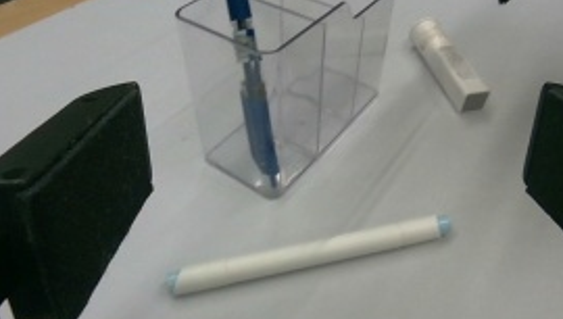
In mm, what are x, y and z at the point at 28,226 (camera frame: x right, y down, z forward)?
(-35, 9, 65)

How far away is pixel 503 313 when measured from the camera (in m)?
0.218

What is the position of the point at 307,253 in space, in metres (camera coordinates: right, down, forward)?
(0.014, 0.047, 0.232)

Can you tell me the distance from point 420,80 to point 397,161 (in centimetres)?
8.9

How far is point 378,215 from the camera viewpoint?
0.849ft

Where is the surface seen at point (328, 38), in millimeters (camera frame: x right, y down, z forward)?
(24, -61, 224)

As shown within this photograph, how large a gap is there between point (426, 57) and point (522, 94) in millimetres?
76

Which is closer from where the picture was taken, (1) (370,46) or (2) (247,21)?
(2) (247,21)

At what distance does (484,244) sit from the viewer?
0.243m

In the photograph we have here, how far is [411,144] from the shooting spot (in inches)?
11.59

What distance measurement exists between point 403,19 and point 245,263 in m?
0.278

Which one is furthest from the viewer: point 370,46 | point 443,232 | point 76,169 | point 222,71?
point 370,46

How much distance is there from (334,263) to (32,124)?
8.87 inches

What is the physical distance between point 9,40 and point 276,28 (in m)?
0.256

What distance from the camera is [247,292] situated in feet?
0.756

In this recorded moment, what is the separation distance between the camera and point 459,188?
27.0 centimetres

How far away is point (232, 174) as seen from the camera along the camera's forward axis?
0.278 metres

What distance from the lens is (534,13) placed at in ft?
1.325

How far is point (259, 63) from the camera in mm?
199

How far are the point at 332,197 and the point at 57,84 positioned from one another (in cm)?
22.7

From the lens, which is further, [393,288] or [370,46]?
[370,46]

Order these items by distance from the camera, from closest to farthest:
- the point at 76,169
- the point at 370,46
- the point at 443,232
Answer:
the point at 76,169 < the point at 443,232 < the point at 370,46

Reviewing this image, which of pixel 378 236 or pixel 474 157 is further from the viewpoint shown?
pixel 474 157
